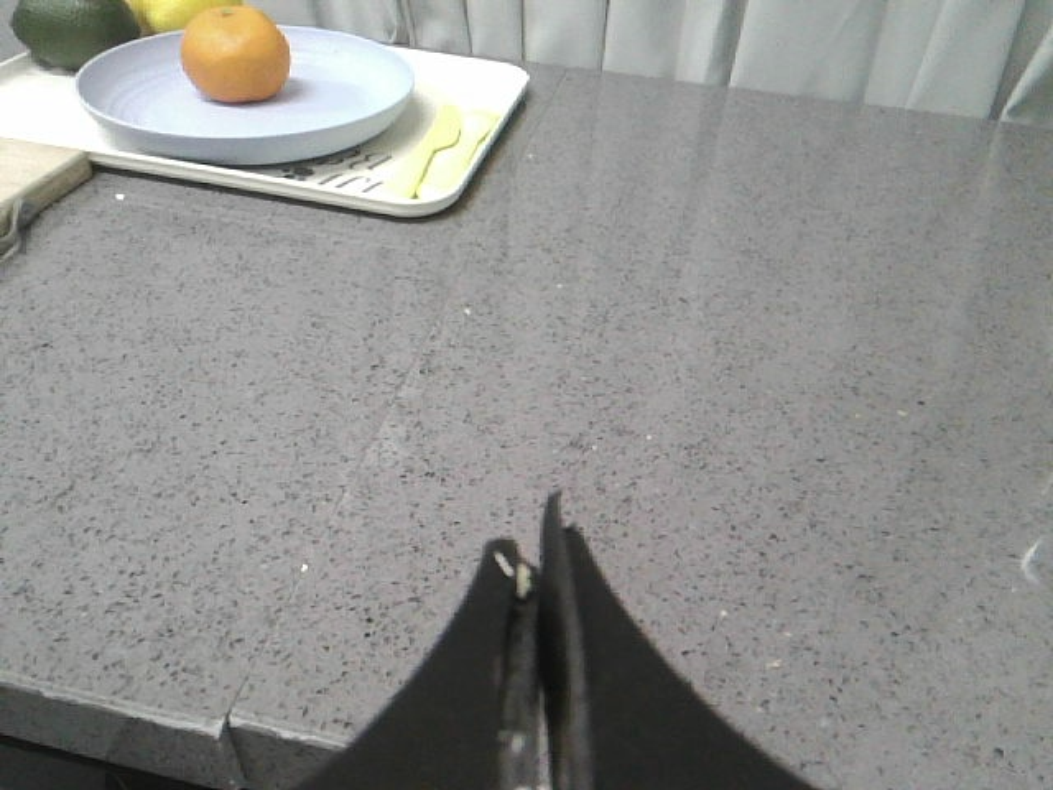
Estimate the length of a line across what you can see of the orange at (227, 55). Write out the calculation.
Real span ≈ 7.2 cm
Edges: (181, 59), (288, 50)
Span in the image = √((288 − 181)² + (59 − 50)²) = 107 px
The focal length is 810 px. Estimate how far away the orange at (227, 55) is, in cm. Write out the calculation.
Distance from the camera = focal length × real span / span in the image = 810 × 7.2 / 107 = 54.5 cm
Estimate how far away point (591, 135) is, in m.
0.607
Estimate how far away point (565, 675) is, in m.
0.080
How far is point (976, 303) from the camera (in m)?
0.451
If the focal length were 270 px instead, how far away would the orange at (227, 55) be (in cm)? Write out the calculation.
Distance from the camera = focal length × real span / span in the image = 270 × 7.2 / 107 = 18.2 cm
